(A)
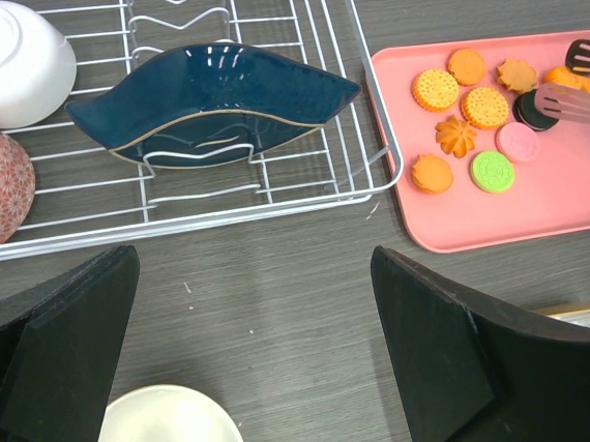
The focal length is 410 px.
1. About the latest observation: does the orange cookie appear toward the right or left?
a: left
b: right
b: right
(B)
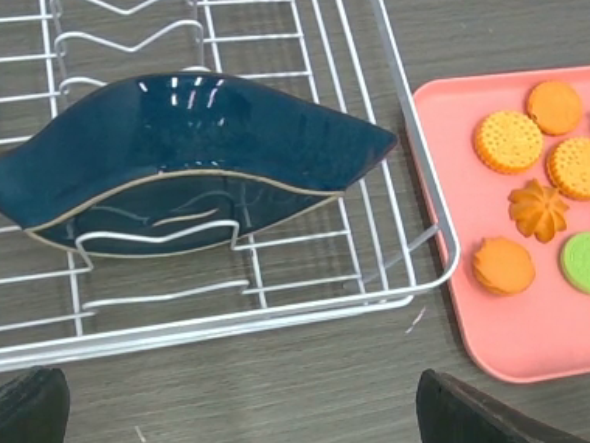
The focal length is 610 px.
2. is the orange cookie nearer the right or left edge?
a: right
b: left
a: right
